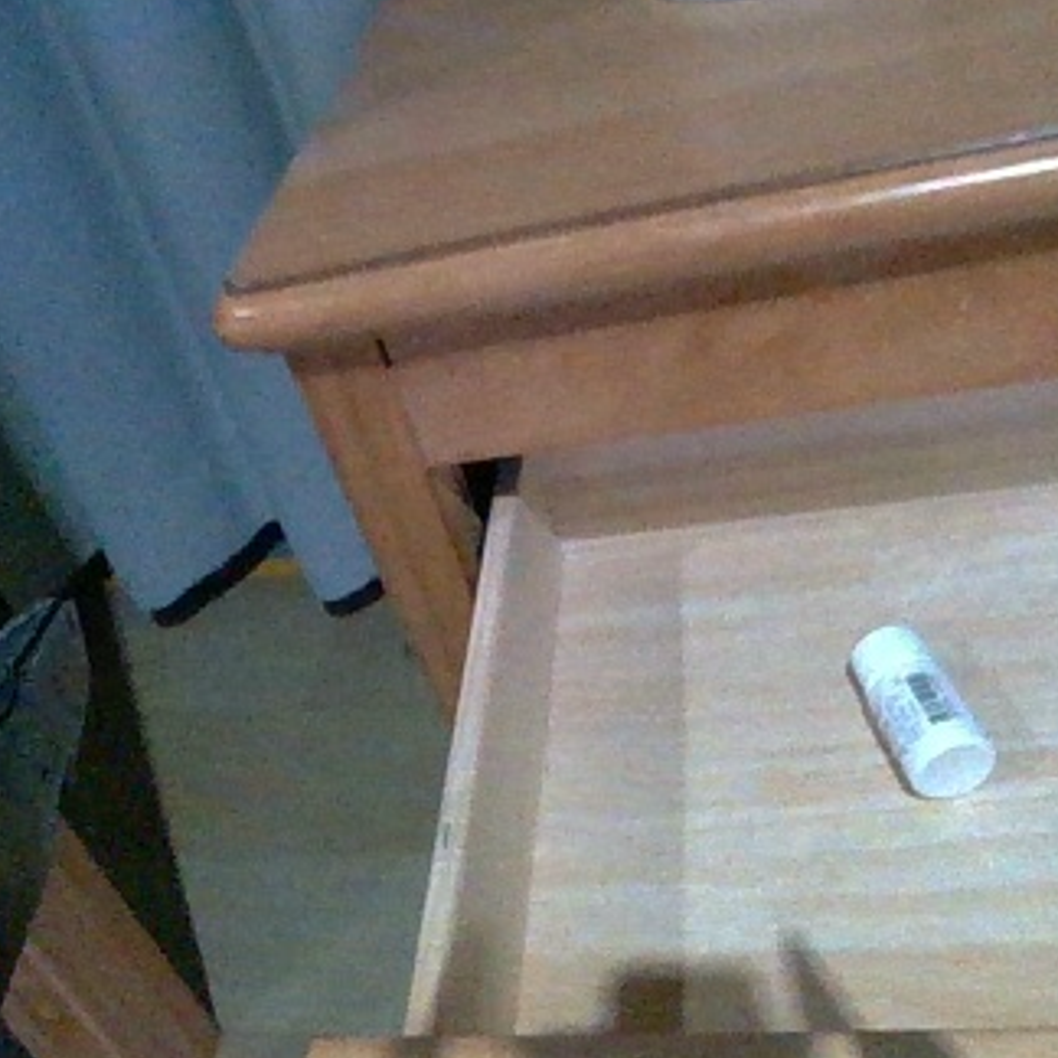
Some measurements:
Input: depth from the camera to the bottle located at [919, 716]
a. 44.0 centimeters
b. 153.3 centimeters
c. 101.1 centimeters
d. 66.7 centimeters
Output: a
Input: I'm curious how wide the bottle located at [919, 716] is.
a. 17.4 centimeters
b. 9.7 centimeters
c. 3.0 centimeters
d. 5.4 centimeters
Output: c
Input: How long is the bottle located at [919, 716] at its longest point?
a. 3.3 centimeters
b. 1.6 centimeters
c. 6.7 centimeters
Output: c
